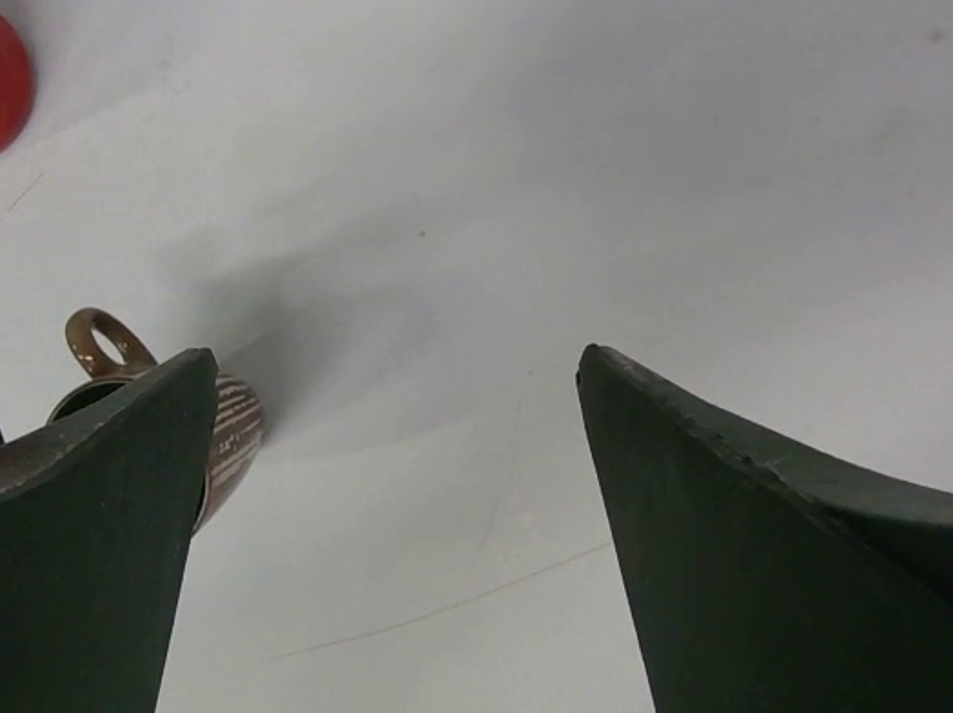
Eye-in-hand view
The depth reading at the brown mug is 27.5 cm.
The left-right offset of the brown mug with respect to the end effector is 6.2 cm left.
